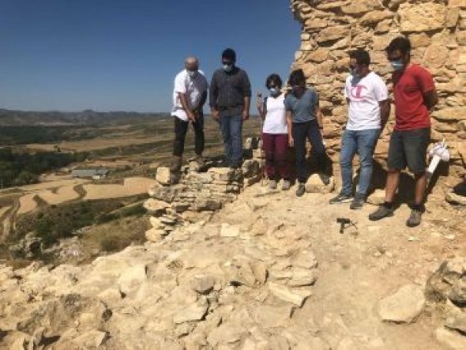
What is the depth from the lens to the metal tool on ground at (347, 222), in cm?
617.2
